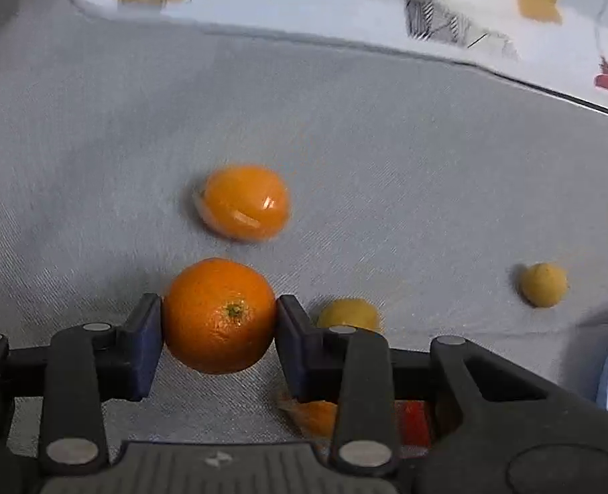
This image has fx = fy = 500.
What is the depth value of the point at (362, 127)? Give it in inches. Depth: 12 inches.
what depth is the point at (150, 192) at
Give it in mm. I'd estimate 238 millimeters.
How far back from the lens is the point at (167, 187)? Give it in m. 0.24 meters or so.
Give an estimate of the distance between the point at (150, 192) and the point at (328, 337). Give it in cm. Close to 16 centimeters.
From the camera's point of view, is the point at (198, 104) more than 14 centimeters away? yes
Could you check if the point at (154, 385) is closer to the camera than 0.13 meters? no
